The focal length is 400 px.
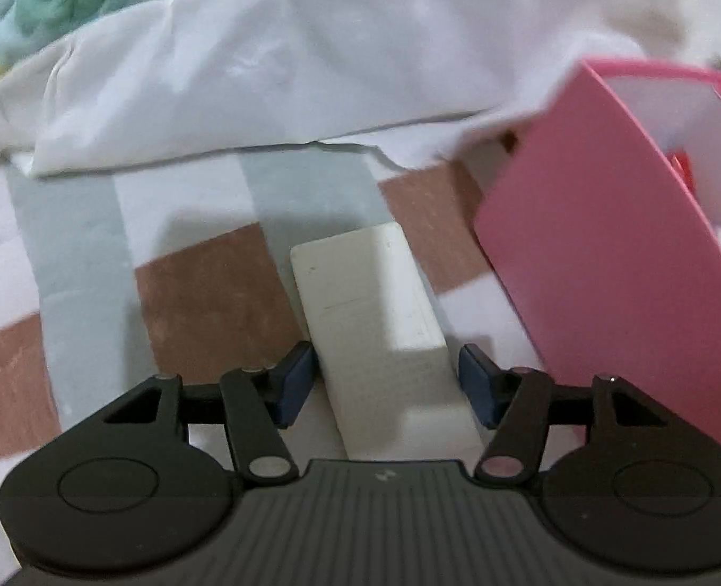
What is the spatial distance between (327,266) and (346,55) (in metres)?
0.098

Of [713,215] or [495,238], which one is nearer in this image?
[495,238]

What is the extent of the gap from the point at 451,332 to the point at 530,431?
4.44 inches

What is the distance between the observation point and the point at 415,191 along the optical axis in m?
0.207

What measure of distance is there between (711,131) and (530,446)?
28.4 cm

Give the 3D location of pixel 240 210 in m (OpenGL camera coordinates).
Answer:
(-0.060, 0.040, -0.189)

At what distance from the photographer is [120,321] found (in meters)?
0.164

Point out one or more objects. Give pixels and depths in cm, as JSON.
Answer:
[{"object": "pink box", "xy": [607, 277], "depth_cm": 12.2}, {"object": "white rectangular block", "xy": [373, 315], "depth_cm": 16.1}]

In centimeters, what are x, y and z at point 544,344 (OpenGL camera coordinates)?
(8.6, -2.5, -17.1)

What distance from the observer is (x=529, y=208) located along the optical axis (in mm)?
150

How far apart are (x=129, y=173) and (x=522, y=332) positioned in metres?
0.220

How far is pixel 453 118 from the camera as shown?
20.6 centimetres

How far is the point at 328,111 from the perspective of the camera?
0.599 ft

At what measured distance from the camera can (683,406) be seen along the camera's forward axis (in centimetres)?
10.1

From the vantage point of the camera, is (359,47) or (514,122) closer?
(359,47)

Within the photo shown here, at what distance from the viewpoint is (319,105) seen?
7.03 inches

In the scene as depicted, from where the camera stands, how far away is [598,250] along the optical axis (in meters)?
0.123

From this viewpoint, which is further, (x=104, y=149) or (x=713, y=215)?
(x=713, y=215)
